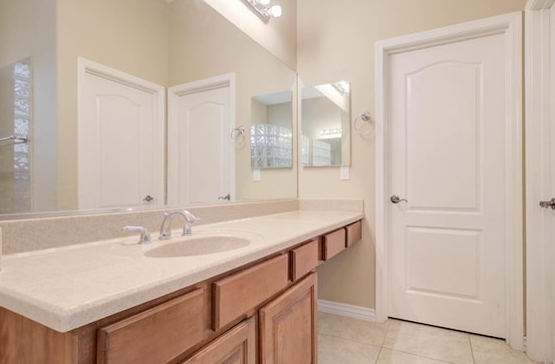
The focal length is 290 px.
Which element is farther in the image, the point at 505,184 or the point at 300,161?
the point at 300,161

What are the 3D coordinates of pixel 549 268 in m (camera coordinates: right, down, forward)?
(1.48, 0.47, 1.49)

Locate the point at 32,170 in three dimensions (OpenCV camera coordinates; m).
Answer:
(-0.76, -0.04, 0.94)

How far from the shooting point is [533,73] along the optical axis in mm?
1570

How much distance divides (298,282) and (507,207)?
4.67 ft

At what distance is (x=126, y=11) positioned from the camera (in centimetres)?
125

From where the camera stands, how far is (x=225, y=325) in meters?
0.83

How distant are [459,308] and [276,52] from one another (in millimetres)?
2215

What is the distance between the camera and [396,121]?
6.78 feet

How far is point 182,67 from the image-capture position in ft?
4.76

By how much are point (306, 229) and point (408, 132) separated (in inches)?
47.8

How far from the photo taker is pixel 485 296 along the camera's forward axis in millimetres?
1790

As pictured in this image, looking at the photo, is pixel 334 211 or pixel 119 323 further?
pixel 334 211

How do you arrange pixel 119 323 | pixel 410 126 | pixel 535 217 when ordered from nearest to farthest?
pixel 119 323 → pixel 535 217 → pixel 410 126

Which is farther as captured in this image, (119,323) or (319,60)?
(319,60)

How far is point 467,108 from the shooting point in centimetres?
185

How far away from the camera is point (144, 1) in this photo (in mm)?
1325

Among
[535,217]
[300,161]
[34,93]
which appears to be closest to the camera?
[34,93]

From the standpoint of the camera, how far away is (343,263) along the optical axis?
217 centimetres

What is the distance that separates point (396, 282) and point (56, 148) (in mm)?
2092

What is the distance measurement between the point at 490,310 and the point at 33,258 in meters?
2.34

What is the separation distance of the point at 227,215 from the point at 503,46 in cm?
198

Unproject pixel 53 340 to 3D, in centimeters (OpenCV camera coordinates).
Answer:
(-42, 30, 55)
